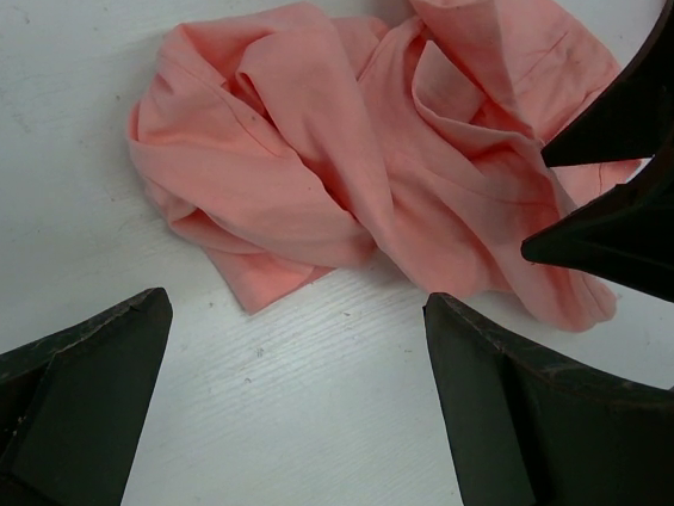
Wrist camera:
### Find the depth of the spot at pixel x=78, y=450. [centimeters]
About 9.2 centimeters

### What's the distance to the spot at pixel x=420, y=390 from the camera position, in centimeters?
About 35.2 centimeters

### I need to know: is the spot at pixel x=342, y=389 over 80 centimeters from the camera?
No

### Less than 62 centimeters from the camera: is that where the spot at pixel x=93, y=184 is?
Yes

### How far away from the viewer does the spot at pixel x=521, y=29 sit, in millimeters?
About 390 millimeters

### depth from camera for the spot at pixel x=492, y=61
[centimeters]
About 29.1 centimeters

